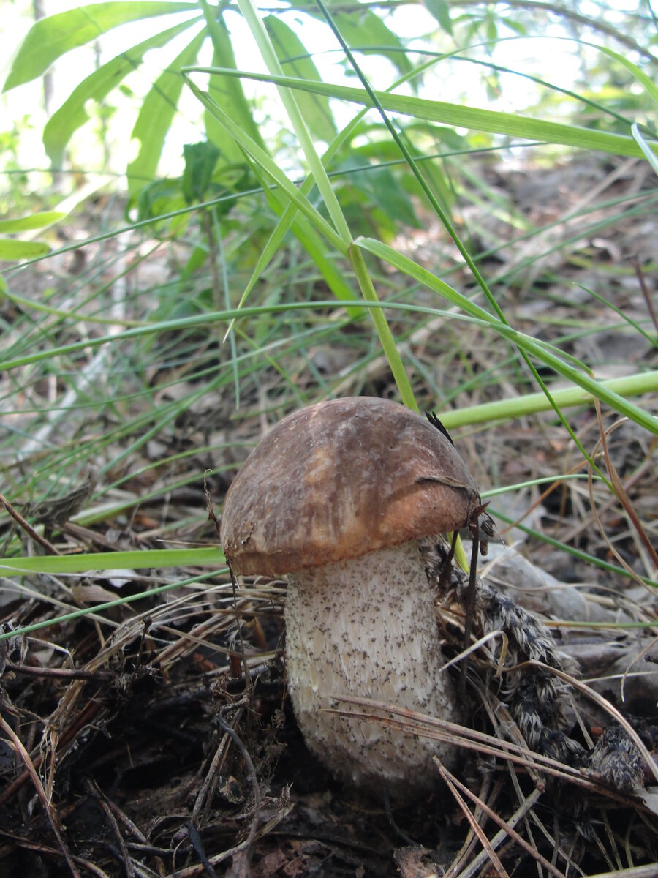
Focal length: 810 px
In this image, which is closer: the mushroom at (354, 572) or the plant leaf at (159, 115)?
the mushroom
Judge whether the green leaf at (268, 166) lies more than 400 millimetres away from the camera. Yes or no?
no
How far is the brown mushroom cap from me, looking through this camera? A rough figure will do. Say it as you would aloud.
one hundred ninety millimetres
